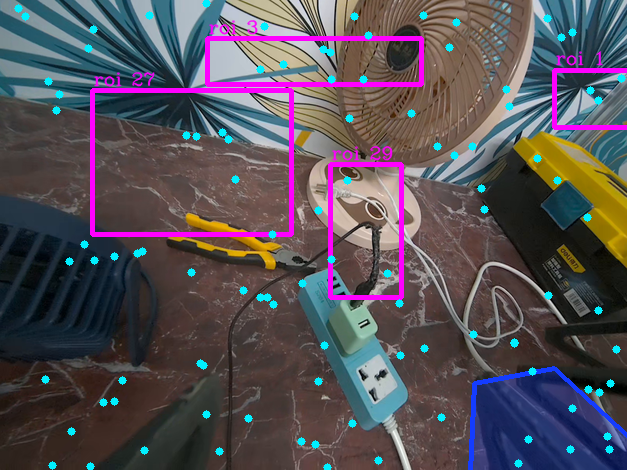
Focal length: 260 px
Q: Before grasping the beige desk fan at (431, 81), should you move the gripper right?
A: yes
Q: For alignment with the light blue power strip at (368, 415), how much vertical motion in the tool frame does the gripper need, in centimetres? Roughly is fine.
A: 17 centimetres down
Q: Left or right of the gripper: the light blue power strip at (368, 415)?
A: right
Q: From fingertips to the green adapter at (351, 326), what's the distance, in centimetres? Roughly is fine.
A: 15 centimetres
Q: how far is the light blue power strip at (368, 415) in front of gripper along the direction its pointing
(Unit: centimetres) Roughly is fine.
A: 9 centimetres
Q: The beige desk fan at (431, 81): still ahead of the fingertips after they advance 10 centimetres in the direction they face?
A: yes
